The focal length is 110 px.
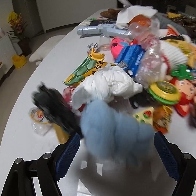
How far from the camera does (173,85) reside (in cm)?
13.2

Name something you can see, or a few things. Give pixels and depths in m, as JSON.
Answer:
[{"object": "blurred light-blue fluffy toy", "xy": [115, 130], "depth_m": 0.096}, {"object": "green snack packet", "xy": [84, 68], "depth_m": 0.172}, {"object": "crumpled white bag", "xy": [109, 83], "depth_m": 0.110}]

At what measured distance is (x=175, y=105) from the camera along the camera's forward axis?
14.3 centimetres

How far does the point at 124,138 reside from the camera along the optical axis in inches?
3.75

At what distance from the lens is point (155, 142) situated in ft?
0.322

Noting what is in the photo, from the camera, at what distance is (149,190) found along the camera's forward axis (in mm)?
93

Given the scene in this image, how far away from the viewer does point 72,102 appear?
114mm

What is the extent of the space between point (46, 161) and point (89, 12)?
3468 millimetres

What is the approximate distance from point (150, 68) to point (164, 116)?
0.063m

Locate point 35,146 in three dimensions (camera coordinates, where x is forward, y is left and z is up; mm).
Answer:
(154, 108, -77)

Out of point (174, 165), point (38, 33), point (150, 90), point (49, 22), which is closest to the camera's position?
point (174, 165)

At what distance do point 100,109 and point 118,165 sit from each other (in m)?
0.081

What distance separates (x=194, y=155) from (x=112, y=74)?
0.546 feet

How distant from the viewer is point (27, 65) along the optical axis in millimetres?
1835

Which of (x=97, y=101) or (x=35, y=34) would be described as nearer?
(x=97, y=101)

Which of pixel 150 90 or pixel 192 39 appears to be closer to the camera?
pixel 150 90

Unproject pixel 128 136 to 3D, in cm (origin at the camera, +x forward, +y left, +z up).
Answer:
(9.5, -2.7, -3.5)

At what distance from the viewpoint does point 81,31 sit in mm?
347
